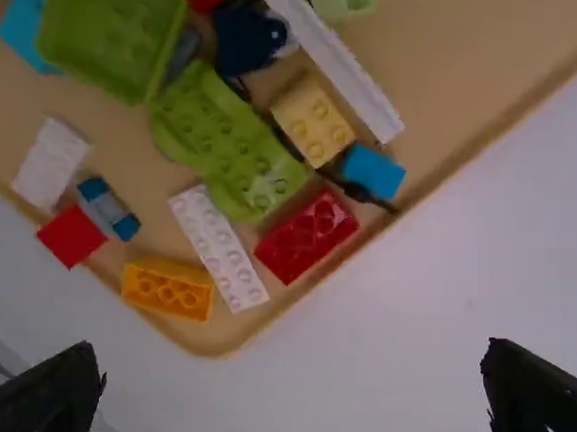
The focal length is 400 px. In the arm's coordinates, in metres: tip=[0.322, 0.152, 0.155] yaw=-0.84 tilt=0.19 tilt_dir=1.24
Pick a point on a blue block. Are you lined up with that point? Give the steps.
Blue block: pixel (367, 168)
Going straight down, the gripper lands at: (315, 200)
Error right in the image ≈ 0.029 m
Error up in the image ≈ 0.022 m
Image right, in the arm's axes = (cos(yaw), sin(yaw)) = (cos(-0.84), sin(-0.84)) = (0.667, -0.745)
Image up, in the arm's axes = (-sin(yaw), cos(yaw)) = (0.745, 0.667)
Move = error right × image right + error up × image up = 0.029 × (0.667, -0.745) + 0.022 × (0.745, 0.667) = (0.036, -0.007) m
Goal = tip + move = (0.322, 0.152) + (0.036, -0.007) = (0.358, 0.145) m
Distance to move = √(0.036² + (-0.007)²) = 0.037 m
Lined up (within 0.02 m)? 0.037 ≥ 0.02, so no
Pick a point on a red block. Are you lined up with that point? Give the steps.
Red block: pixel (315, 230)
Going straight down, the gripper lands at: (315, 200)
Error right in the image ≈ 0.000 m
Error up in the image ≈ -0.020 m
Image right, in the arm's axes = (cos(yaw), sin(yaw)) = (cos(-0.84), sin(-0.84)) = (0.667, -0.745)
Image up, in the arm's axes = (-sin(yaw), cos(yaw)) = (0.745, 0.667)
Move = error right × image right + error up × image up = 0.000 × (0.667, -0.745) + (-0.020) × (0.745, 0.667) = (-0.015, -0.013) m
Goal = tip + move = (0.322, 0.152) + (-0.015, -0.013) = (0.307, 0.139) m
Distance to move = √((-0.015)² + (-0.013)²) = 0.01985 m
Lined up (within 0.02 m)? 0.01985 < 0.02, so yes
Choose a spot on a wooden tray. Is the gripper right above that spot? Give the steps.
Wooden tray: pixel (467, 47)
Going straight down, the gripper lands at: (315, 200)
Error right in the image ≈ 0.086 m
Error up in the image ≈ 0.088 m
Image right, in the arm's axes = (cos(yaw), sin(yaw)) = (cos(-0.84), sin(-0.84)) = (0.667, -0.745)
Image up, in the arm's axes = (-sin(yaw), cos(yaw)) = (0.745, 0.667)
Move = error right × image right + error up × image up = 0.086 × (0.667, -0.745) + 0.088 × (0.745, 0.667) = (0.123, -0.005) m
Goal = tip + move = (0.322, 0.152) + (0.123, -0.005) = (0.445, 0.147) m
Distance to move = √(0.123² + (-0.005)²) = 0.123 m
Lined up (within 0.02 m)? 0.123 ≥ 0.02, so no
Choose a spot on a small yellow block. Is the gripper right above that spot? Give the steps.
Small yellow block: pixel (306, 112)
Going straight down, the gripper lands at: (315, 200)
Error right in the image ≈ -0.006 m
Error up in the image ≈ 0.053 m
Image right, in the arm's axes = (cos(yaw), sin(yaw)) = (cos(-0.84), sin(-0.84)) = (0.667, -0.745)
Image up, in the arm's axes = (-sin(yaw), cos(yaw)) = (0.745, 0.667)
Move = error right × image right + error up × image up = -0.006 × (0.667, -0.745) + 0.053 × (0.745, 0.667) = (0.035, 0.040) m
Goal = tip + move = (0.322, 0.152) + (0.035, 0.040) = (0.357, 0.192) m
Distance to move = √(0.035² + 0.040²) = 0.053 m
Lined up (within 0.02 m)? 0.053 ≥ 0.02, so no
